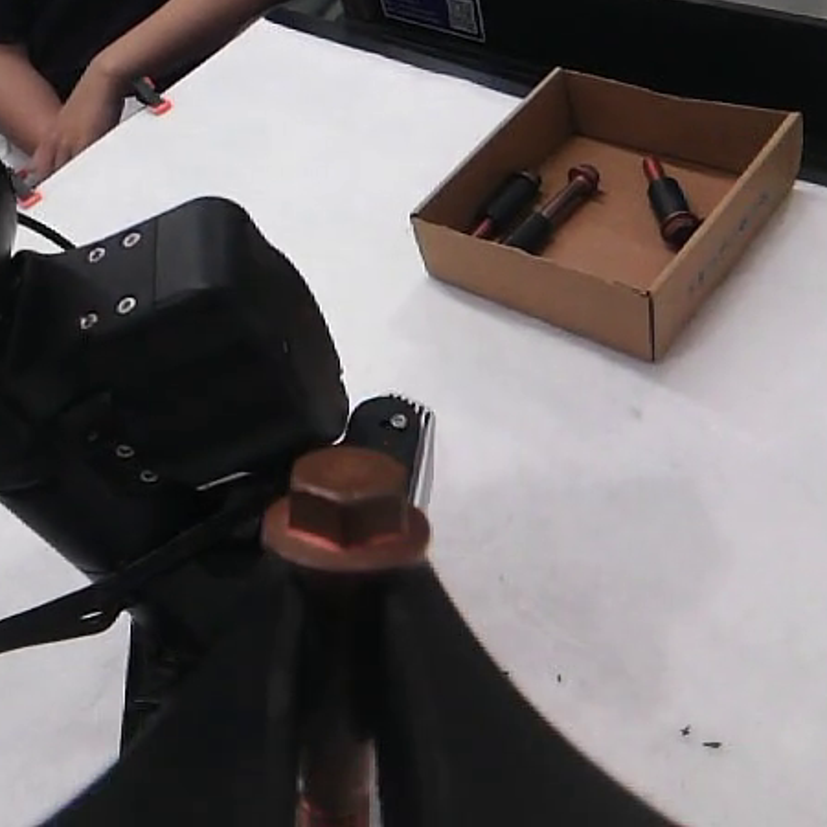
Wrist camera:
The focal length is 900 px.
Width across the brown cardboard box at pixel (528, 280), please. 15.2 cm.
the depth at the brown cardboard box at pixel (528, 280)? 46.4 cm.
